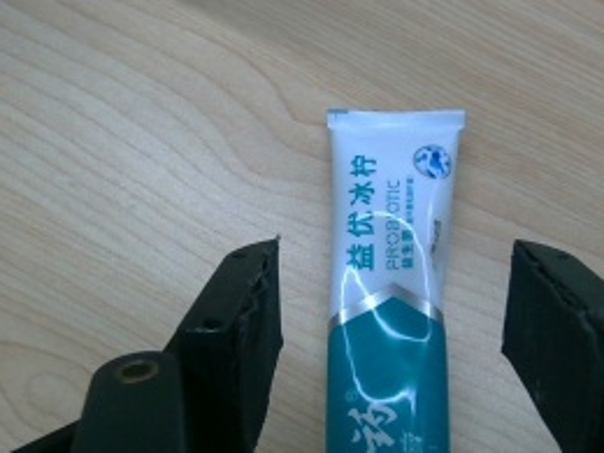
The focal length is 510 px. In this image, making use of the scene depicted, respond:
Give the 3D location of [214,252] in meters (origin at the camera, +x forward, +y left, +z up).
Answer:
(0.172, 0.028, -0.009)

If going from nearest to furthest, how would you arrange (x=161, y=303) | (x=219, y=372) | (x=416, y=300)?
(x=219, y=372), (x=416, y=300), (x=161, y=303)

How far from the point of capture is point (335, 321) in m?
0.14

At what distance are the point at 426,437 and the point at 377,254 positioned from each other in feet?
0.17

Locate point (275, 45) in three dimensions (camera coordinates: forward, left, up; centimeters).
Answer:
(19.5, 1.0, 6.8)

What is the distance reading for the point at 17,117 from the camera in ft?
0.64

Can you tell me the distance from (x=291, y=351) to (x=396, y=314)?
38 millimetres

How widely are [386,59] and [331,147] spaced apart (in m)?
0.05

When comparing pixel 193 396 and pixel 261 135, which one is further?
pixel 261 135

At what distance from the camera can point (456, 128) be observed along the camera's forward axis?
0.533 feet

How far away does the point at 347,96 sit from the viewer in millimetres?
185

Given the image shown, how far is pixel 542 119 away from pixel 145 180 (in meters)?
0.14

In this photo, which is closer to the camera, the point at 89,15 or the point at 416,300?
the point at 416,300

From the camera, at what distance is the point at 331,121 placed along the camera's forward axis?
17.1 cm

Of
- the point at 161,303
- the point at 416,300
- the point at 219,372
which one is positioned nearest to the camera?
the point at 219,372

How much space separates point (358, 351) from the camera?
0.454 feet

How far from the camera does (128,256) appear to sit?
17.4 cm

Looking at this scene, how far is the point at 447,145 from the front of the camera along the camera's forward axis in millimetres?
158

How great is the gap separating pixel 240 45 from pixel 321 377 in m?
0.13

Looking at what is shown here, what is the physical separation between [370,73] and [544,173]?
0.07m

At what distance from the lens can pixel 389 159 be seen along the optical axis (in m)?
0.16

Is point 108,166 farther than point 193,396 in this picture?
Yes

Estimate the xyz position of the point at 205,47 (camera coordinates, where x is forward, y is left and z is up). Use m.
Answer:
(0.197, 0.036, 0.067)
